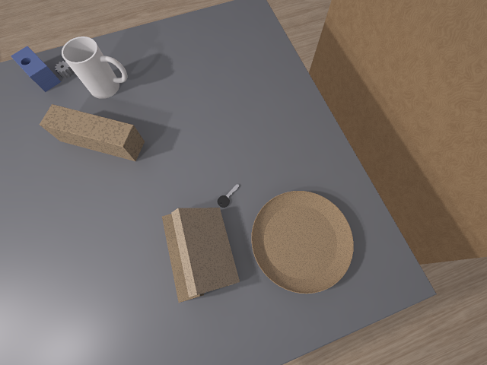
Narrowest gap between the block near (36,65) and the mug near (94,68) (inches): 2.6
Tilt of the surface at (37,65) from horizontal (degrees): 1
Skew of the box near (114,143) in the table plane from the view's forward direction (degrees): 75
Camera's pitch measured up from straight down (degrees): 20
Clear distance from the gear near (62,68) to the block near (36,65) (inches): 0.3
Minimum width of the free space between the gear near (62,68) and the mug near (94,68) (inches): 2.0
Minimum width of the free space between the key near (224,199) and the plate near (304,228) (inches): 2.4
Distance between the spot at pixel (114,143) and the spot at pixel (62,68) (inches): 10.7
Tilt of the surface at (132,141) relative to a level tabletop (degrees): 90
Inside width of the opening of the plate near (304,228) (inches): 6.9
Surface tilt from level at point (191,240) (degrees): 45
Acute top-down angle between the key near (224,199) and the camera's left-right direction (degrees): 50
